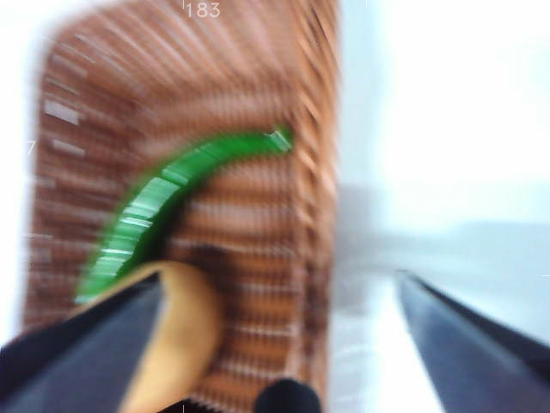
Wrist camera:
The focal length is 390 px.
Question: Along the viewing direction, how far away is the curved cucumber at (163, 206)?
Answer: 22.5 centimetres

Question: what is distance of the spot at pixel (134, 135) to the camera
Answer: 27.5 centimetres

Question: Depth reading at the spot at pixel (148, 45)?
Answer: 23.3 centimetres

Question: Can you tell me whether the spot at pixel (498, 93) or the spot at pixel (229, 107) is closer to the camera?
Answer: the spot at pixel (498, 93)

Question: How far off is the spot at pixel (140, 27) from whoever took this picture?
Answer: 22.0 centimetres

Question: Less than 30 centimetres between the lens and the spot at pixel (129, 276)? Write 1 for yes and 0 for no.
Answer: 1

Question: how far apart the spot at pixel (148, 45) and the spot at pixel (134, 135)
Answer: 6.7 centimetres

